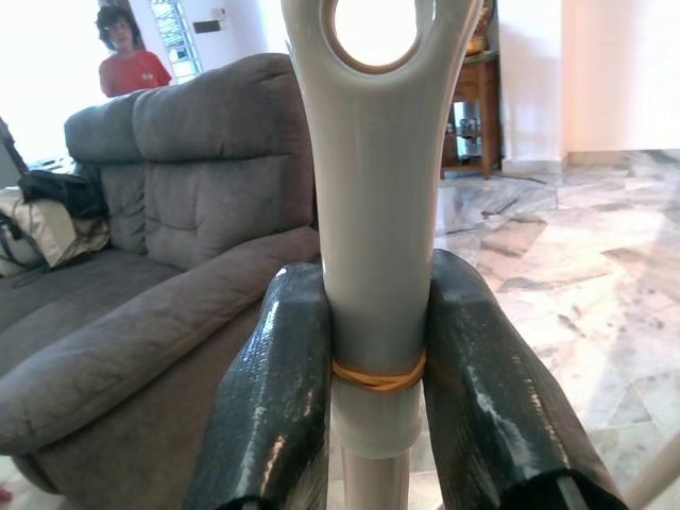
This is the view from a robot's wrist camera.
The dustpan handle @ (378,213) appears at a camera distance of 0.068 meters.
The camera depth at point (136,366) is 0.726 meters.
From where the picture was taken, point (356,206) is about 0.068 meters away.
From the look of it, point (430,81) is 0.060 meters from the camera.
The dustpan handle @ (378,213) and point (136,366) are 0.770 meters apart.
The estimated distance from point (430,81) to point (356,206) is 0.021 meters.
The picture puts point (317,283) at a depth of 0.081 meters.
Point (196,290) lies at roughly 0.816 meters from the camera.
